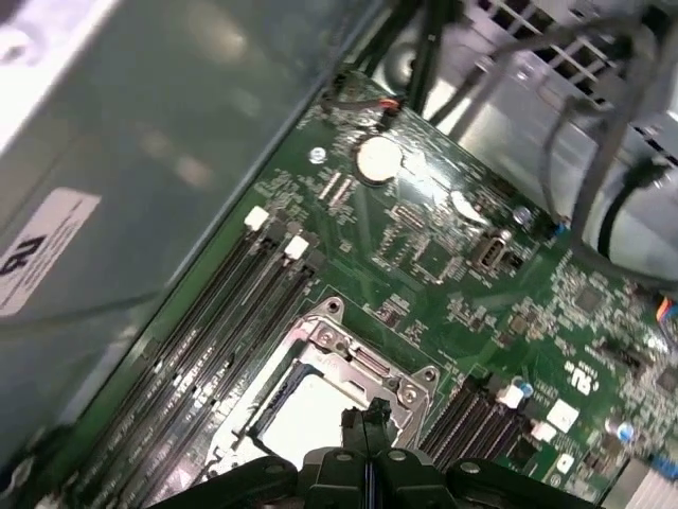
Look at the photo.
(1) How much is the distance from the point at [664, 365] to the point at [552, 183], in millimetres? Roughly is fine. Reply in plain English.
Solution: About 107 mm.
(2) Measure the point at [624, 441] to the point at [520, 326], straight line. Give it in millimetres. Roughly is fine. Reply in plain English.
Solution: About 80 mm.
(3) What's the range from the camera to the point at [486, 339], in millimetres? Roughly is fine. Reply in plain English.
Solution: It's 202 mm away.
